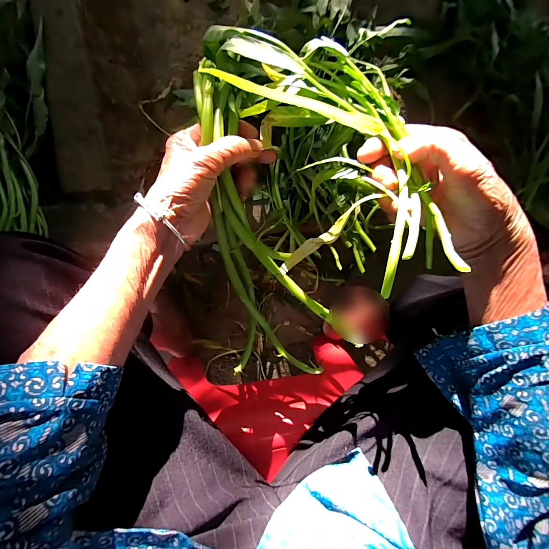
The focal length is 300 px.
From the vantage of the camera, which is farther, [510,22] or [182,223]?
[510,22]

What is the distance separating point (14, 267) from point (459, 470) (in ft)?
1.367

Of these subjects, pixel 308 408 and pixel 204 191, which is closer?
pixel 204 191

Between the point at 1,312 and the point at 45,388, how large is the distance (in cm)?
7.2

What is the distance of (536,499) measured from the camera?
23.0 centimetres

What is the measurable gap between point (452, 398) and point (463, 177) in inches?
7.91

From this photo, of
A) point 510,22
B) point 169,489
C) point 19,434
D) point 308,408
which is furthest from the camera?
point 510,22

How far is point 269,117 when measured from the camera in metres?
0.262

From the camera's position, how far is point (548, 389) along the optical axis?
22.5cm

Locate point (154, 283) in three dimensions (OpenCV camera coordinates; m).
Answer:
(-0.095, 0.007, 0.233)

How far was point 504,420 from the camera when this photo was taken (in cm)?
24.4

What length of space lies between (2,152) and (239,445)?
1.778ft

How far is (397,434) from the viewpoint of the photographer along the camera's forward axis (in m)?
0.314

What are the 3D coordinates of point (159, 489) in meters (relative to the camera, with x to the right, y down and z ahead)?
(-0.102, 0.192, 0.263)

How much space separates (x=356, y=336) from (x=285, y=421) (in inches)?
11.38

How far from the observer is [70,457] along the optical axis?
188mm

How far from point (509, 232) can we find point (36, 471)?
1.160 feet

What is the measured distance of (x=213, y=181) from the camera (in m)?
0.236

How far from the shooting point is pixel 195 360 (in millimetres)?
622

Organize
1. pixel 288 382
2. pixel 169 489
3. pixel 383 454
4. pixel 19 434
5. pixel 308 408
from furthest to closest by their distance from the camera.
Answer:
1. pixel 288 382
2. pixel 308 408
3. pixel 383 454
4. pixel 169 489
5. pixel 19 434

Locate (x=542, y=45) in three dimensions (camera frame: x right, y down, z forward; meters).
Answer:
(0.524, -0.449, 0.586)

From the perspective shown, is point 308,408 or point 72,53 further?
point 72,53

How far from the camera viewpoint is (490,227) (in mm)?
226
